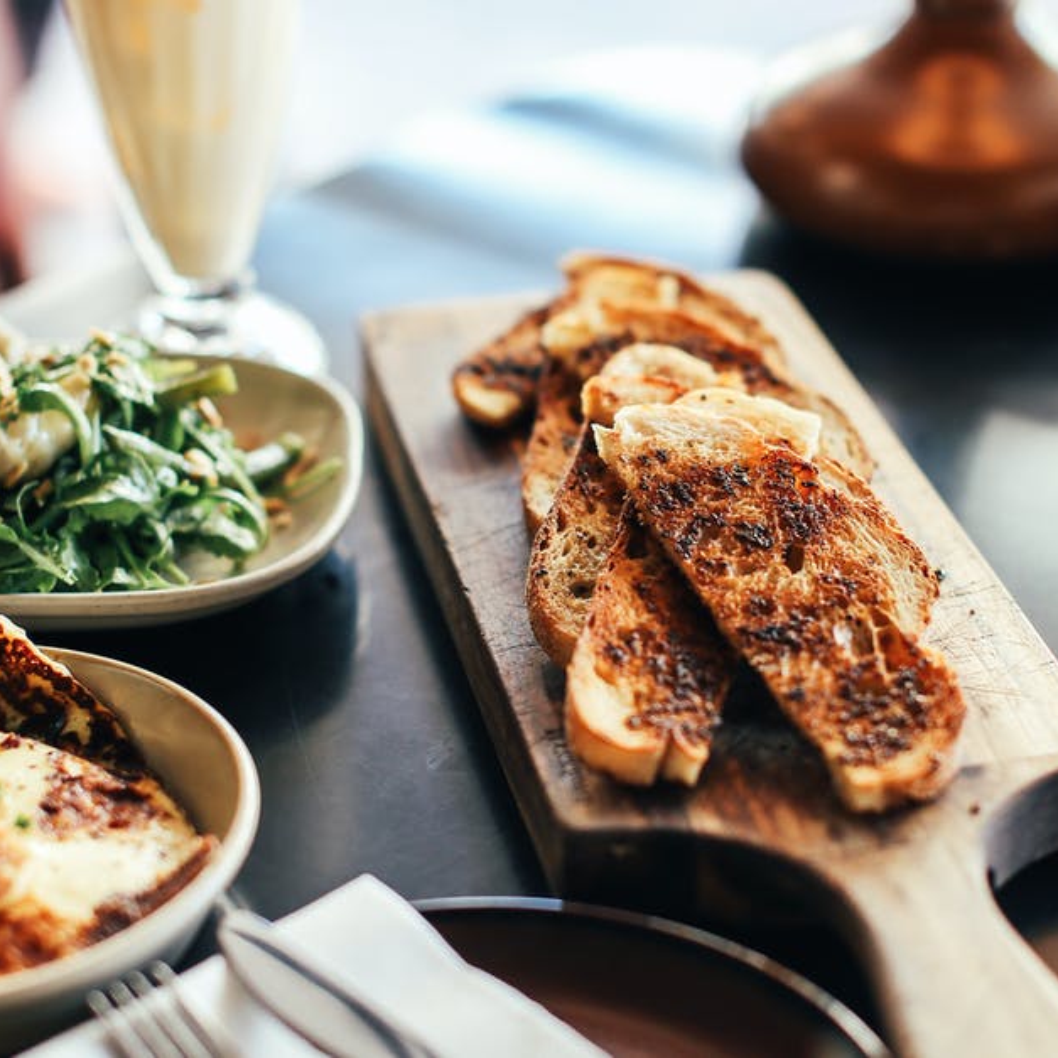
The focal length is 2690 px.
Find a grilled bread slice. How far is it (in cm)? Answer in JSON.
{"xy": [798, 588], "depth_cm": 74.7}
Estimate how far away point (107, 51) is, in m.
0.929
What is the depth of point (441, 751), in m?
0.766
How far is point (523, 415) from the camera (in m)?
0.902
